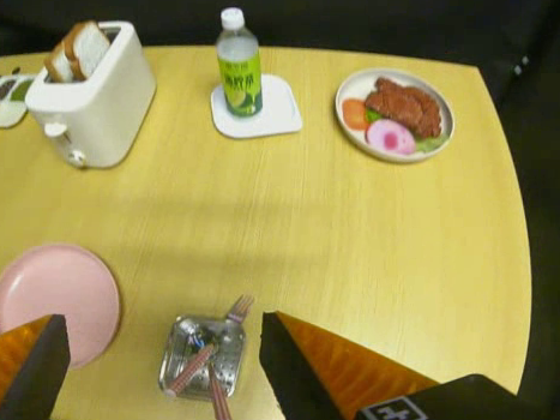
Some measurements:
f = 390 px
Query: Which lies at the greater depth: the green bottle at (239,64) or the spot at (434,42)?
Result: The spot at (434,42)
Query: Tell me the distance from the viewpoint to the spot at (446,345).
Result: 44.9 centimeters
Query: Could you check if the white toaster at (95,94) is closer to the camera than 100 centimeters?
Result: Yes
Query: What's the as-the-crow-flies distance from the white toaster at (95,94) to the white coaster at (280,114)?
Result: 29.3 centimeters
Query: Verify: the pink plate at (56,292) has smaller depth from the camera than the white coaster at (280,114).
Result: Yes
